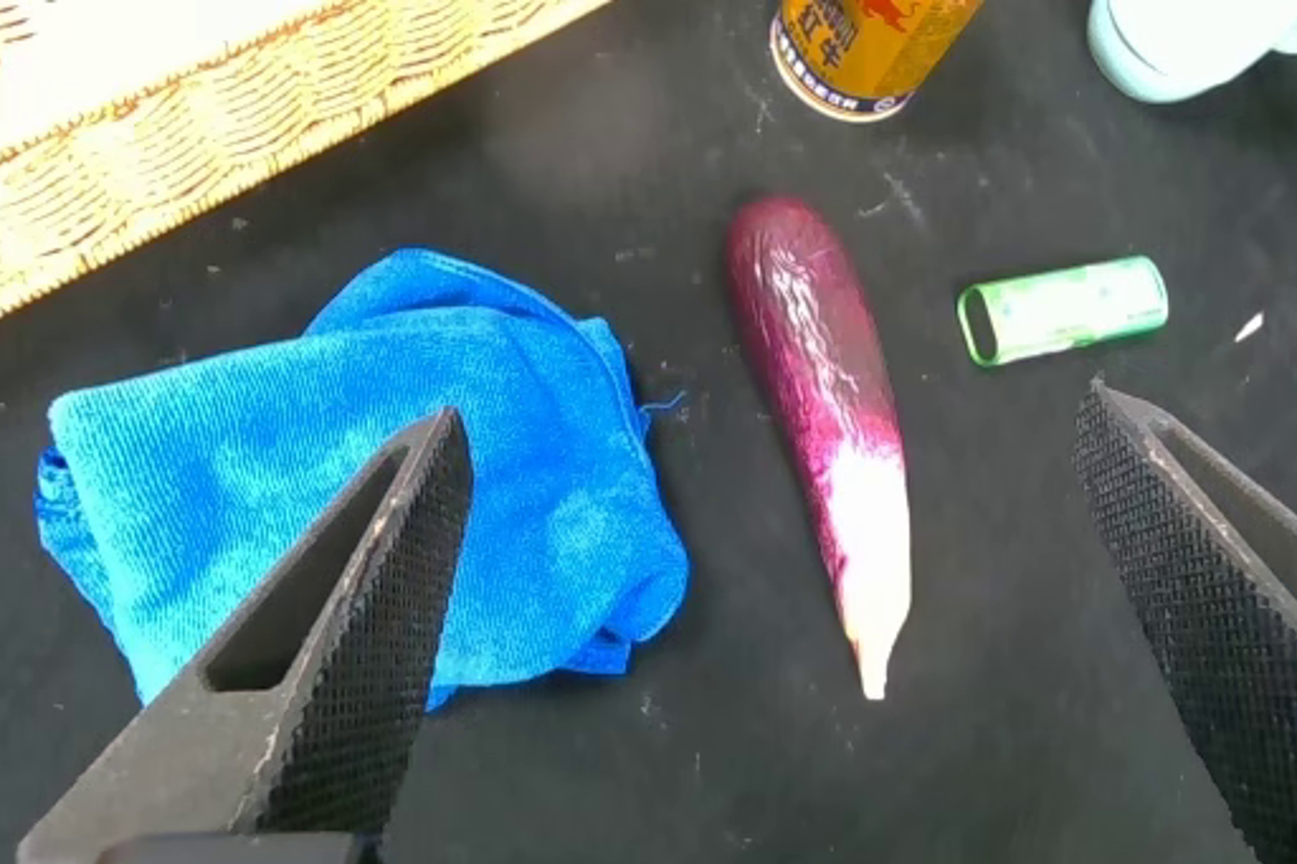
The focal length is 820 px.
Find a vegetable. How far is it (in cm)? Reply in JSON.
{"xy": [804, 317], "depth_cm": 26.8}
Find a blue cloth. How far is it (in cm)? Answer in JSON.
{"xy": [201, 457], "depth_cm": 19.3}
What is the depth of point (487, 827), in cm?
24.4
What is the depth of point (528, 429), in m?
0.240
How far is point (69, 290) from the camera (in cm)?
24.9
